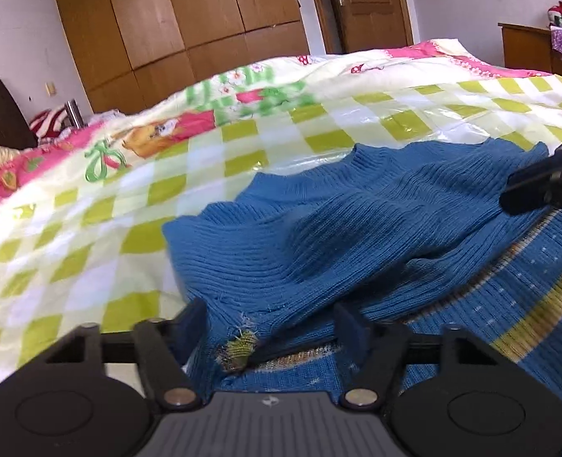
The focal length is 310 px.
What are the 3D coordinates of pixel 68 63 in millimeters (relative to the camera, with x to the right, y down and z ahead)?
(-1533, -1223, 1617)

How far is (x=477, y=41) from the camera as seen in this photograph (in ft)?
5.43

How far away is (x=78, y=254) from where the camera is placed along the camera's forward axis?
1.005ft

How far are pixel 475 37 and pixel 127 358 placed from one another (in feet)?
8.70

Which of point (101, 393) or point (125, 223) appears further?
point (125, 223)

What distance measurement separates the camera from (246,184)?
1.116 ft

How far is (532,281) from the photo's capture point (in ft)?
0.53

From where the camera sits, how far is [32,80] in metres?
1.22

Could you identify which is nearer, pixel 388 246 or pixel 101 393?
pixel 101 393

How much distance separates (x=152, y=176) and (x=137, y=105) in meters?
1.97

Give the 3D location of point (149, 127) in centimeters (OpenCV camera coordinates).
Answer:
(-26.7, -20.7, 56.7)

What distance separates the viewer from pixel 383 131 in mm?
387

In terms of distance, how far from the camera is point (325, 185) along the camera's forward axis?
0.30 meters

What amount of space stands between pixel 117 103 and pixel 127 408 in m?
2.44

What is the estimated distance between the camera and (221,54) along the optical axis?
1.88m

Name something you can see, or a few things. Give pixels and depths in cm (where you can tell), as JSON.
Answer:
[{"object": "checked bed cover", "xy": [80, 235], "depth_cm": 34.5}, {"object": "wooden desk", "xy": [536, 49]}, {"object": "small blue ribbed knit sweater", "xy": [350, 227], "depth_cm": 18.4}, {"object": "wooden wardrobe", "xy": [183, 7], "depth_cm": 163.4}]

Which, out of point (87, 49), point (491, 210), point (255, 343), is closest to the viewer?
point (255, 343)

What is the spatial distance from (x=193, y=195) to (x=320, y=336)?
0.804 feet
